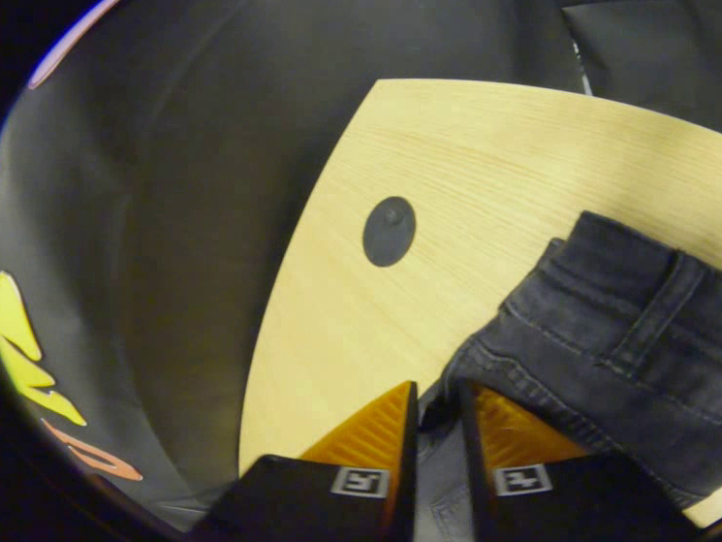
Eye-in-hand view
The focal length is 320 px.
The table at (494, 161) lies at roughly seventeen centimetres from the camera.
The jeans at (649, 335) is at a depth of eight centimetres.
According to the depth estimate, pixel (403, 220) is twenty-three centimetres from the camera.
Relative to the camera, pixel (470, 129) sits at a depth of nineteen centimetres.
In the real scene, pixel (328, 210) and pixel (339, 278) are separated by eight centimetres, point to point.
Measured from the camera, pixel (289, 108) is twenty-seven centimetres away.
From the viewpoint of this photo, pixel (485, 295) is seventeen centimetres away.
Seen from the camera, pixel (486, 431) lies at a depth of nine centimetres.
